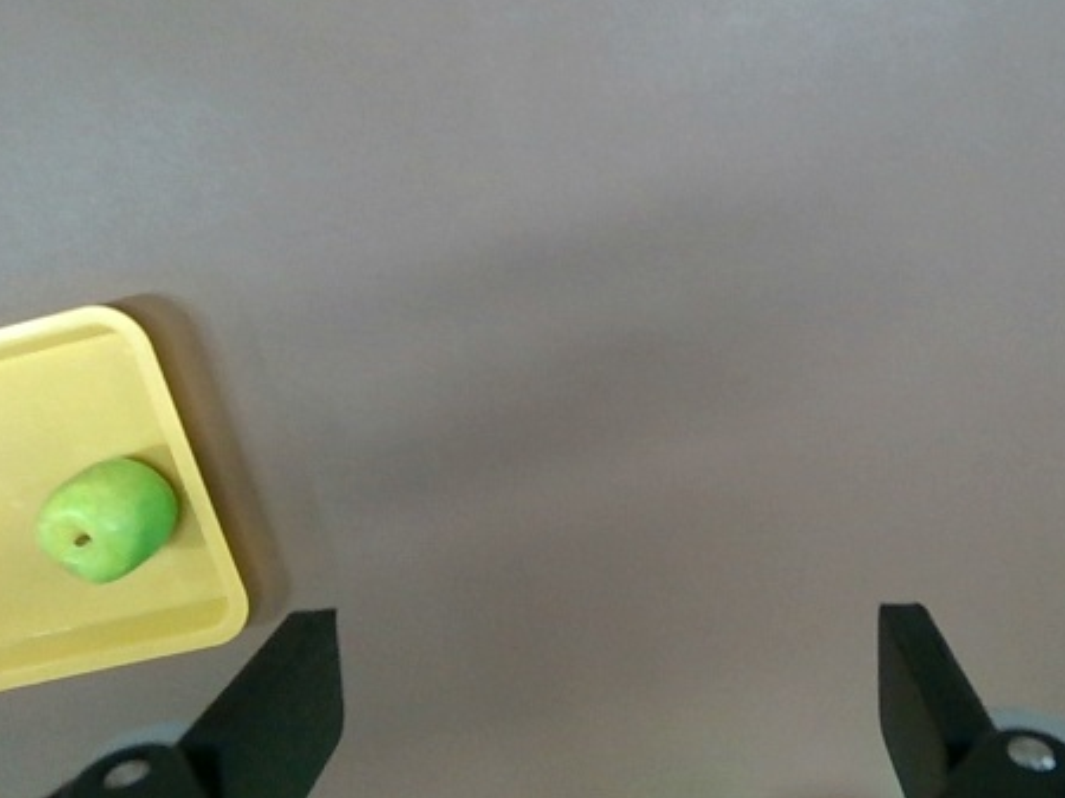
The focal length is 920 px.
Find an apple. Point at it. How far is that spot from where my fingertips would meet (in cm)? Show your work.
Where the fingertips would meet: at (610, 623), depth: about 16.4 cm
Apple: at (110, 517), depth: about 60.7 cm
Ahead = object depth - fingertip depth = 60.7 - 16.4 = 44.3 cm
Right of the fingertips: about -36.4 cm
Down from the fingertips: about 9.2 cm
Straight-line distance = sqrt(ahead^2 + right^2 + down^2) = sqrt(44.3^2 + (-36.4)^2 + 9.2^2) = 58.1 cm
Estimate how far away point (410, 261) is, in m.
0.626
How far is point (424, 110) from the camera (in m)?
0.603
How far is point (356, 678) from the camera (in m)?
0.704
